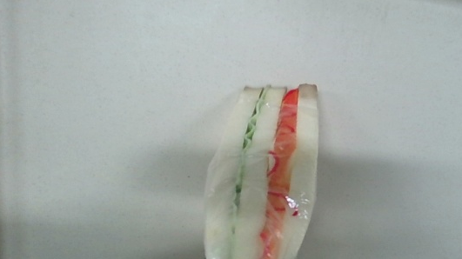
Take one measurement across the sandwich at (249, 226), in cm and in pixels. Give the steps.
True size ≈ 4.0 cm
Opposite edges: (204, 224), (306, 230)
Apparent size = √((306 - 204)² + (230 - 224)²) = 102 px
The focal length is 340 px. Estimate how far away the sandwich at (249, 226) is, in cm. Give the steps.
Distance from the camera = focal length × true size / apparent size = 340 × 4.0 / 102 = 13.3 cm
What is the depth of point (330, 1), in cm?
20.2
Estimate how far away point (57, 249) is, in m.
0.220
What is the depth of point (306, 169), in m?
0.146
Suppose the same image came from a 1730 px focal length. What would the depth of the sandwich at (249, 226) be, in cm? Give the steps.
Distance from the camera = focal length × true size / apparent size = 1730 × 4.0 / 102 = 67.8 cm
